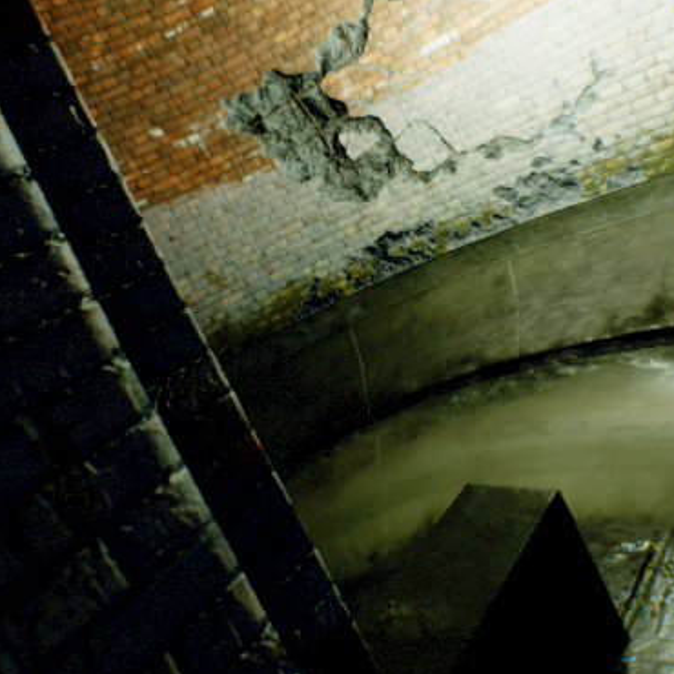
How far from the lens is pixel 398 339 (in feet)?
17.8

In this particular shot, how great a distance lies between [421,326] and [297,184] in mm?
1862

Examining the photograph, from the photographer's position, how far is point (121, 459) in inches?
33.5

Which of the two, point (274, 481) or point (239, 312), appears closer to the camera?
point (274, 481)

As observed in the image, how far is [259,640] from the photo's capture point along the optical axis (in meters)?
0.96

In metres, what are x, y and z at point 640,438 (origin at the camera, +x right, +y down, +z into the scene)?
(1.53, 0.49, 2.95)

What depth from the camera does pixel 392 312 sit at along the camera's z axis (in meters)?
5.69

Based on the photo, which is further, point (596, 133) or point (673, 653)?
point (596, 133)

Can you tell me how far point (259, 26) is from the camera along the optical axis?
5.07 m

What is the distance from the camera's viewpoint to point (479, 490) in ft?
6.44

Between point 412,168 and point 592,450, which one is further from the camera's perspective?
point 412,168

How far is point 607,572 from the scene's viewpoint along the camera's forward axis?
7.18 feet

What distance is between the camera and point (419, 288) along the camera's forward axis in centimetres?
574

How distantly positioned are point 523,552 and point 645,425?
5.77 feet

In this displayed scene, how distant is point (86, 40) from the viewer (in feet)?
16.0

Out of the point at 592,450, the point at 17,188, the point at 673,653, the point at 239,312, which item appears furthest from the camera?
the point at 239,312

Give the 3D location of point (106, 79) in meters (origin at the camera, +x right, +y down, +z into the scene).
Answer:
(-2.08, -2.34, 5.11)

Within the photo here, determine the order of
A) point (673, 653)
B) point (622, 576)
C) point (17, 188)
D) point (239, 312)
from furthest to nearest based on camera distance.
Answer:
point (239, 312)
point (622, 576)
point (673, 653)
point (17, 188)

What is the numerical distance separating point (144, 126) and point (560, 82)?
3.77 metres

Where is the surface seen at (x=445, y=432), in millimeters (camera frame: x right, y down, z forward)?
(737, 613, 4007)

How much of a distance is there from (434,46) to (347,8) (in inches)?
34.5

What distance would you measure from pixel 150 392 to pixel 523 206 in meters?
4.71

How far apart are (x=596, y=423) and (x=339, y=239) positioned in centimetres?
328
